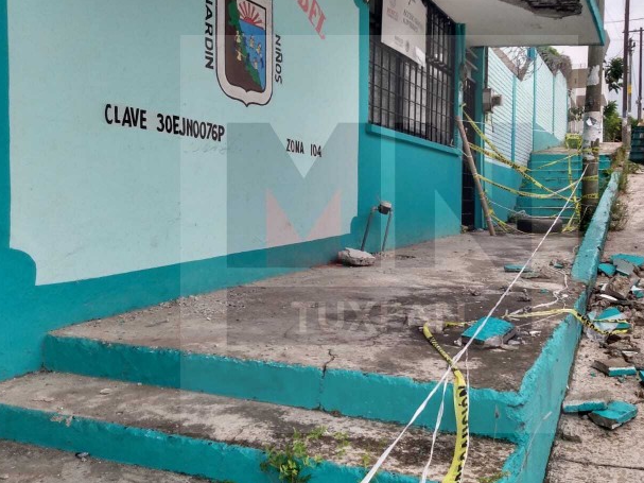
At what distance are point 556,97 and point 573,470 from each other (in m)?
19.8

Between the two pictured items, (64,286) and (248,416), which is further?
(64,286)

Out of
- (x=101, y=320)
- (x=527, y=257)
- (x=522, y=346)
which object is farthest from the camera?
(x=527, y=257)

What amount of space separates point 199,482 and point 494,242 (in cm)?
646

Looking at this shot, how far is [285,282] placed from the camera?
4818 millimetres

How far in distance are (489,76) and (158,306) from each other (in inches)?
373

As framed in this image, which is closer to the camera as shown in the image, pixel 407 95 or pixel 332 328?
pixel 332 328

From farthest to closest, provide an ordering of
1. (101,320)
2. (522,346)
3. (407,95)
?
(407,95)
(101,320)
(522,346)

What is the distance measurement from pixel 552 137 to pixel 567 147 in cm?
62

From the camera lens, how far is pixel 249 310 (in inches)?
150

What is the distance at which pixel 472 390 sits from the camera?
7.68 ft

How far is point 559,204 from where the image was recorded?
39.9 feet

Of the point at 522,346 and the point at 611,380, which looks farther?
the point at 611,380

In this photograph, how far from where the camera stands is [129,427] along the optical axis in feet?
8.18

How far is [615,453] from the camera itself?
9.34ft

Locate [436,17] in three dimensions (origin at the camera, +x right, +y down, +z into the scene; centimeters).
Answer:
(169, -330, 877)

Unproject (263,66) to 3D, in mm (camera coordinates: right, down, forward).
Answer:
(-459, -1382, 4798)

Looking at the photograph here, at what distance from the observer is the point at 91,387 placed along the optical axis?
294 cm

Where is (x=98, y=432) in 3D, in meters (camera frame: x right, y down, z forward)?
(-0.89, 0.76, 2.55)

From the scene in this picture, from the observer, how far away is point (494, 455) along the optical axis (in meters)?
2.17

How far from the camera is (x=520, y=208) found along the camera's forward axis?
13.0 metres

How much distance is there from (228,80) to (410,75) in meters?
4.20

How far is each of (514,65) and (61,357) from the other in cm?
1307
